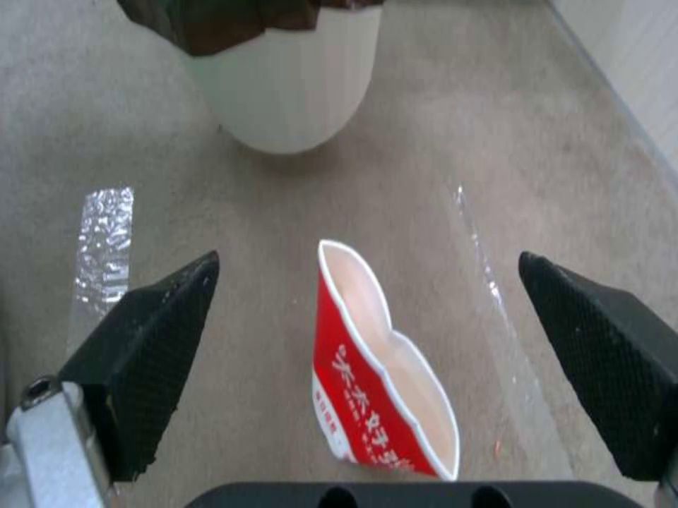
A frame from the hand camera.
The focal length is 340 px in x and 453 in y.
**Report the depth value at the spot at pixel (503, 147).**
52.6 centimeters

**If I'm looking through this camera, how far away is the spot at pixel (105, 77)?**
44.2 centimeters

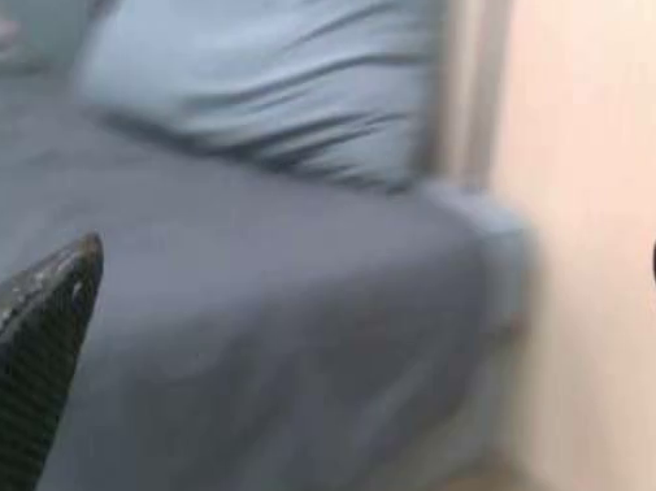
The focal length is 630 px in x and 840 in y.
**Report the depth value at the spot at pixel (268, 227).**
69.7 centimeters

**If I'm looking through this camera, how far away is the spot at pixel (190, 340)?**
53.6 centimeters

